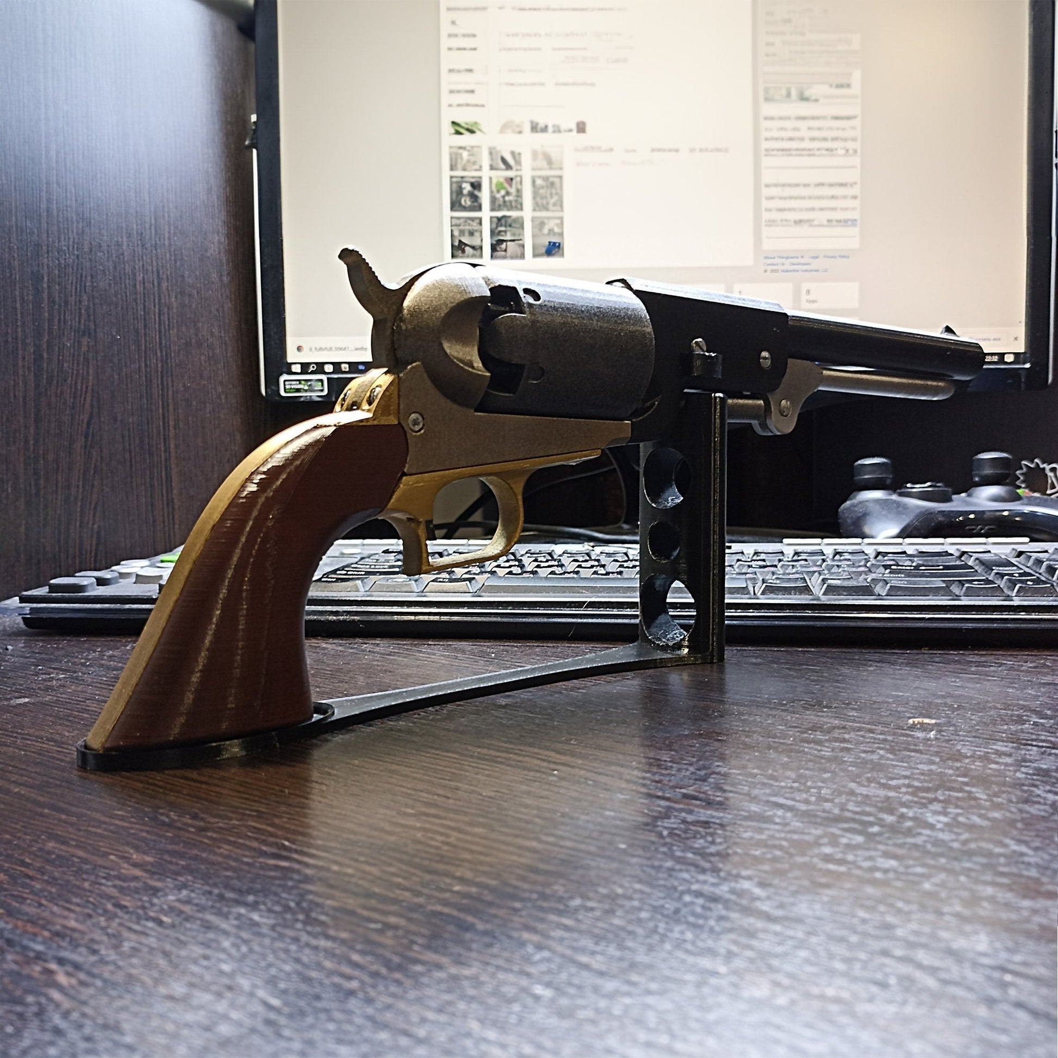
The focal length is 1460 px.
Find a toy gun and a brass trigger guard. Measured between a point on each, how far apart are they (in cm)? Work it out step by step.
Toy gun: pixel (491, 428), depth ≈ 49.9 cm
Brass trigger guard: pixel (428, 489), depth ≈ 48.7 cm
Offset in the image plane ≈ 3.0 cm
Depth offset = 49.9 - 48.7 = 1.2 cm
Total distance = √(offset in the image plane² + depth offset²) = √(3.0² + 1.2²) = 3.2 cm
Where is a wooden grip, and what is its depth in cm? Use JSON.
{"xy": [251, 589], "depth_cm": 45.0}
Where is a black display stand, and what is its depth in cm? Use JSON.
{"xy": [659, 635], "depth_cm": 56.7}
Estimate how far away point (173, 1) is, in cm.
82.8
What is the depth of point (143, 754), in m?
0.438
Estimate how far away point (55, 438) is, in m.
0.700
